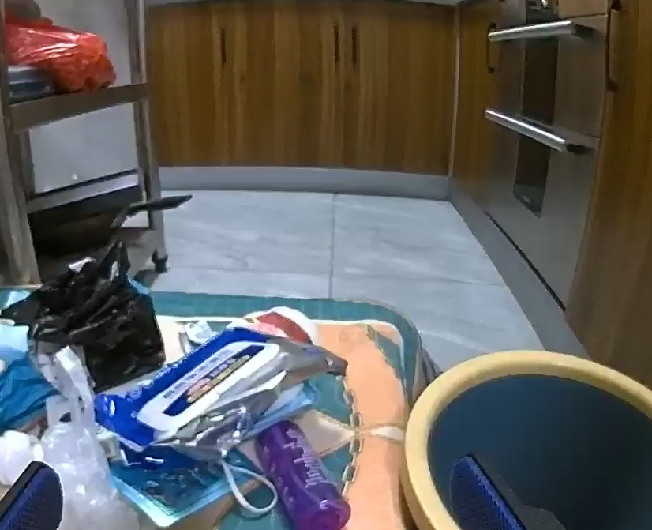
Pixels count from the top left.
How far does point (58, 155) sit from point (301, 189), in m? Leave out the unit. 0.91
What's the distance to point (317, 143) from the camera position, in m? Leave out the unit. 1.76
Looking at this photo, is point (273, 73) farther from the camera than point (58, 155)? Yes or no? Yes.
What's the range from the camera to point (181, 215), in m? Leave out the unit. 1.56
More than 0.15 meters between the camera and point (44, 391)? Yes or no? Yes.
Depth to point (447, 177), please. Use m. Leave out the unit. 1.79
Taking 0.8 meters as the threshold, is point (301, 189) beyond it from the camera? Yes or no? Yes.
